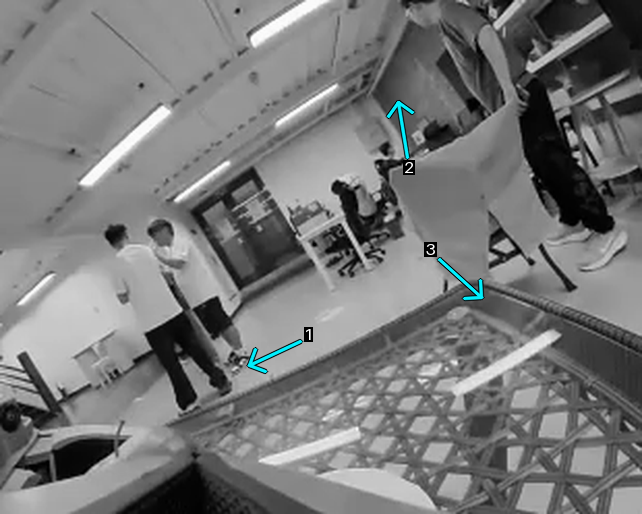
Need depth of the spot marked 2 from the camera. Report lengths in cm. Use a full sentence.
Relative to the camera, the spot marked 2 sits at a depth of 599.1 centimetres.
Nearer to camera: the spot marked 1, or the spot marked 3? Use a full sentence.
Looking at the spot marked 1 and the spot marked 3, what sits nearer the lens is the spot marked 3.
